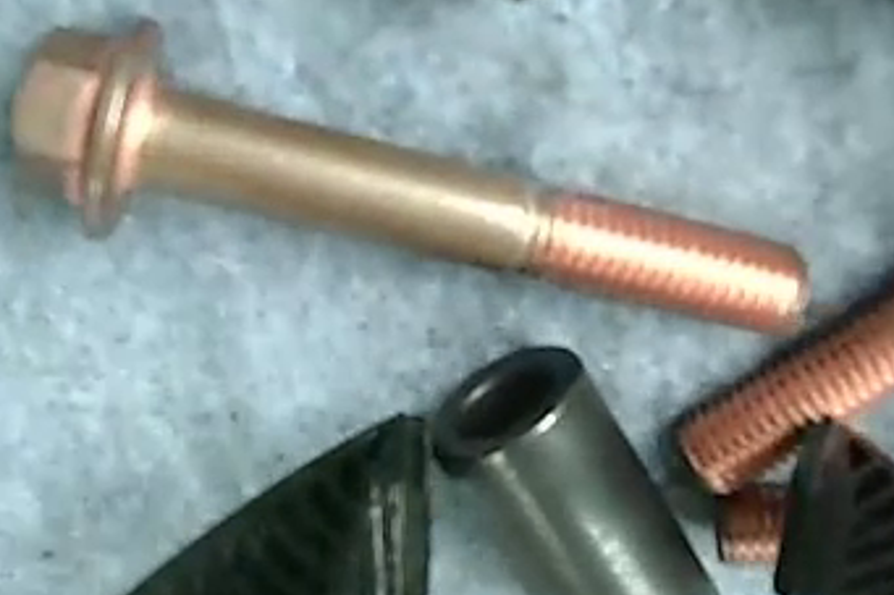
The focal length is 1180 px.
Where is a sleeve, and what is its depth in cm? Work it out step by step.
Location: (575, 517)
Edge pixels: (511, 566), (648, 479)
Span in the image = sqrt((648 - 511)^2 + (566 - 479)^2) = 162 px
Physical span ≈ 1.6 cm
Distance from the camera = focal length * physical span / span in the image = 1180 * 1.6 / 162 = 11.7 cm
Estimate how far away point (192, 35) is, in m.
0.109
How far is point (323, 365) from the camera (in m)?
0.123
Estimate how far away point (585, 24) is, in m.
0.108
